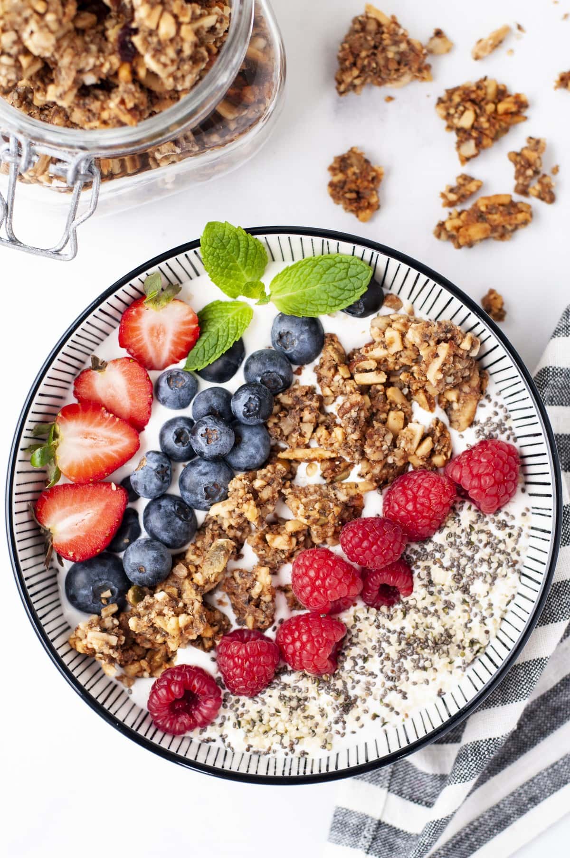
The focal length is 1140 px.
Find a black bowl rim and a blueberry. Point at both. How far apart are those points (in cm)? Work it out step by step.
Black bowl rim: at (413, 745), depth ≈ 36.7 cm
Blueberry: at (97, 583), depth ≈ 37.9 cm
Difference in the image plane ≈ 11.5 cm
Depth difference = 37.9 − 36.7 = 1.2 cm
Straight-line distance = √(difference in the image plane² + depth difference²) = √(11.5² + 1.2²) = 11.6 cm
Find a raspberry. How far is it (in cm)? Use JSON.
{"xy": [487, 474], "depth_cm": 35.9}
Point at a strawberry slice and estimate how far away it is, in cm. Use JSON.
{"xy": [85, 444], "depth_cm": 37.6}
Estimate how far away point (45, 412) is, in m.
0.383
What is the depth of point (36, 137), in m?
0.323
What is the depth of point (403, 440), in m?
0.375
